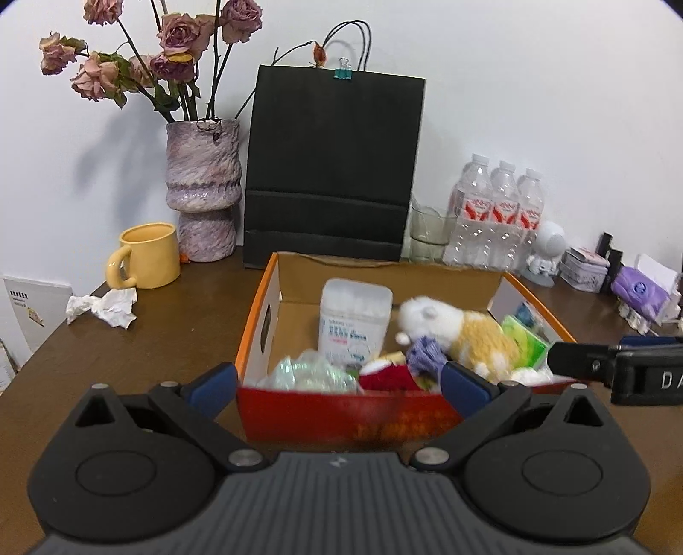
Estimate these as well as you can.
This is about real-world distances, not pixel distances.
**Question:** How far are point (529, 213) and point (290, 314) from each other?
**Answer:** 19.3 in.

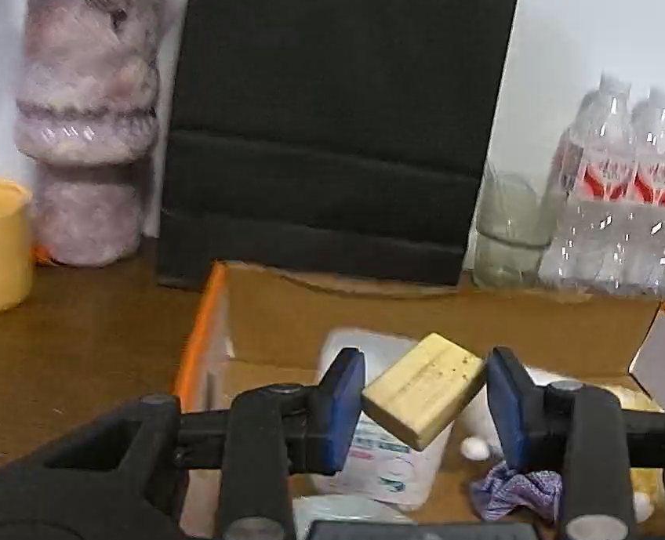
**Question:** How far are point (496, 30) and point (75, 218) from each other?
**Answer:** 14.8 in.

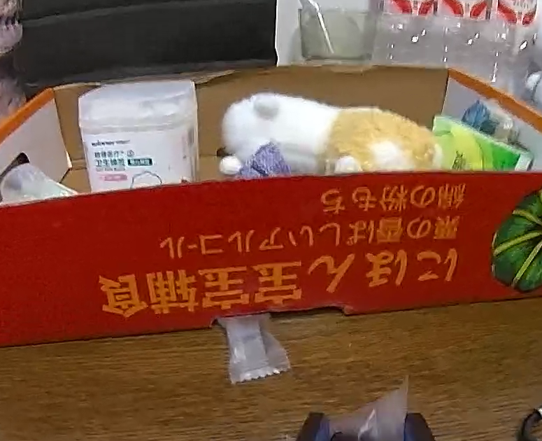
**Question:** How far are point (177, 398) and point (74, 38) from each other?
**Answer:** 16.0 in.

